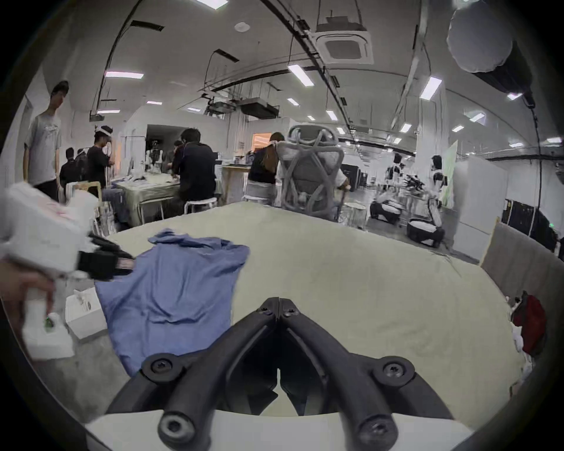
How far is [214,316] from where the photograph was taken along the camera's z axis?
319mm

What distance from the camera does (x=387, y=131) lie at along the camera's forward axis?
565.7 centimetres

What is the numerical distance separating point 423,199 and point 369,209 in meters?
1.353

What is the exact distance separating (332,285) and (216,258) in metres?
0.385

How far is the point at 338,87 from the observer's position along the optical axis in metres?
4.871

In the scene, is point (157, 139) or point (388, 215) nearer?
point (388, 215)

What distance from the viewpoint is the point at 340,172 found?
1.226m

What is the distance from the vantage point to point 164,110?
4.230m

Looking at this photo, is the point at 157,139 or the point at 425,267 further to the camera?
the point at 157,139

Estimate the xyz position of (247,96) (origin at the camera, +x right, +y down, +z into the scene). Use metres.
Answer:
(-1.557, -5.822, 5.973)

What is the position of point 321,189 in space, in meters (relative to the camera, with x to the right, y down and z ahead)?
(0.306, -0.279, 1.247)

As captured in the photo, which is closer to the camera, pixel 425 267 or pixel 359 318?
pixel 359 318

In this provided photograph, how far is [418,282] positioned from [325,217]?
3.069 feet

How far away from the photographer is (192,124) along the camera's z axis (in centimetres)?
544.1

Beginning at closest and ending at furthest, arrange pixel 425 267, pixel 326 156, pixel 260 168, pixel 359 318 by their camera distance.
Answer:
pixel 359 318 < pixel 425 267 < pixel 326 156 < pixel 260 168

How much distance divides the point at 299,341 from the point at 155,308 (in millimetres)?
406

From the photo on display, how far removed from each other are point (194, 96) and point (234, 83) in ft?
7.267

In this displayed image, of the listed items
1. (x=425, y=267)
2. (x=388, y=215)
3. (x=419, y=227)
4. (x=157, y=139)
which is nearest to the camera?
(x=425, y=267)

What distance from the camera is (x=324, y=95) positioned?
5.254 meters

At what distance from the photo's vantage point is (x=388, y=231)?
2.674 metres

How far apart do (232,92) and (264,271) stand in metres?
8.027

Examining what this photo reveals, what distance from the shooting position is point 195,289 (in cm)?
38.8

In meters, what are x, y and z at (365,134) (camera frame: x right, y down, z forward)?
(3.785, -4.135, 6.292)
